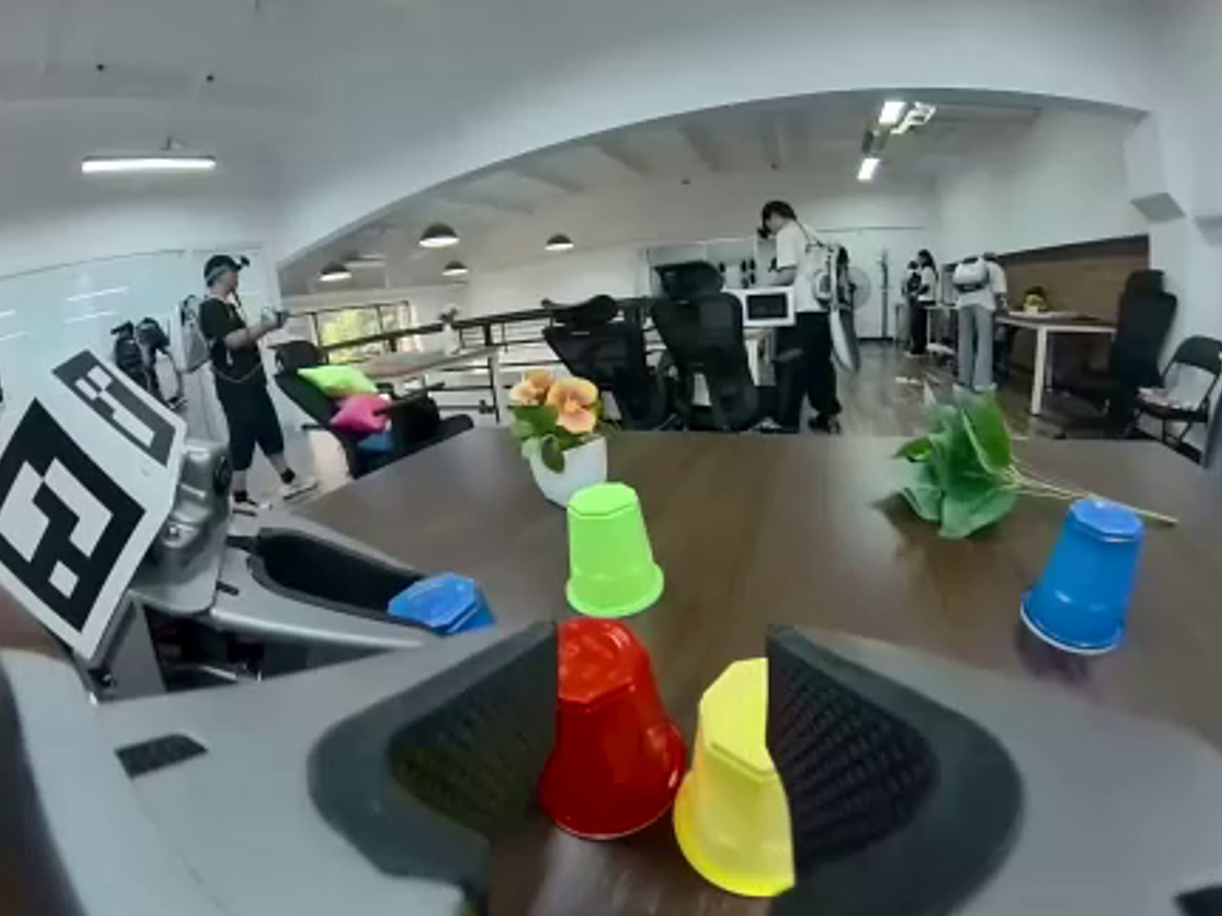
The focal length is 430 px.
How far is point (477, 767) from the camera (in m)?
0.062
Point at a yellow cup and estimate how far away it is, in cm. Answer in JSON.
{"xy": [730, 818], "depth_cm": 11.4}
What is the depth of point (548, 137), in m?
2.596
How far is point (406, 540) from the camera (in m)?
0.407
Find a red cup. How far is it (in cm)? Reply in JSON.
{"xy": [611, 775], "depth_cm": 14.1}
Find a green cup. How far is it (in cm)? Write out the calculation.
Pixel: (616, 579)
Opposite edges: (571, 550), (650, 550)
Size in the image = 650 - 571 = 79 px
Physical size ~ 5.5 cm
Distance = focal length * physical size / size in the image = 430 * 5.5 / 79 = 29.9 cm
